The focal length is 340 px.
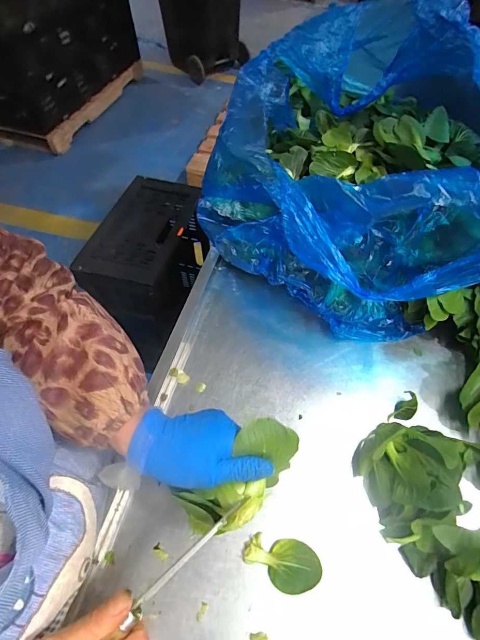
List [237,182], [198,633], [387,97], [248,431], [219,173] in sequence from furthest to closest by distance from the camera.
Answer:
1. [387,97]
2. [219,173]
3. [237,182]
4. [198,633]
5. [248,431]

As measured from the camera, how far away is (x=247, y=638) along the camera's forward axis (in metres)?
0.34

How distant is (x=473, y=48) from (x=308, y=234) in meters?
0.36

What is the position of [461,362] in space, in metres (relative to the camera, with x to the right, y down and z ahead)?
(0.329, 0.062, 0.487)

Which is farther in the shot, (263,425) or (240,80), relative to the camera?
(240,80)

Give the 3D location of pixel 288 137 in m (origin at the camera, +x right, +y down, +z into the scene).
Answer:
(0.084, -0.313, 0.567)

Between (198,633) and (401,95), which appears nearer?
(198,633)

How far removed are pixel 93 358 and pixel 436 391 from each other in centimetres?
43.5

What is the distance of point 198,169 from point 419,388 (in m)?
1.63

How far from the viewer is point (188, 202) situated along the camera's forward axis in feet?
3.34

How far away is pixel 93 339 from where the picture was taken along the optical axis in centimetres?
31.6

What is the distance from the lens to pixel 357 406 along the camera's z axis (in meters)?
0.45

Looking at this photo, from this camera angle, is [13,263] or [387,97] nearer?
[13,263]

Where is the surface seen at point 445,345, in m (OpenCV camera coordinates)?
(0.310, 0.037, 0.496)

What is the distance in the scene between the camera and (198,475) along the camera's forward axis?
0.995ft

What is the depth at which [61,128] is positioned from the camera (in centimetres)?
187.8

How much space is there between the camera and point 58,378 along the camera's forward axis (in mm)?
311

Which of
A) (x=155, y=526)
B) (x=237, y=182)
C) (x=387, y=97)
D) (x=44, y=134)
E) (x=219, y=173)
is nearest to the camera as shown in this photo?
(x=155, y=526)

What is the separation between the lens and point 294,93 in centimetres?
63.0

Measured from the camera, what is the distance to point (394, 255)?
1.318ft

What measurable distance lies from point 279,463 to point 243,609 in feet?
0.49

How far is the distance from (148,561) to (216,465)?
5.97 inches

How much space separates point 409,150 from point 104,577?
0.60 meters
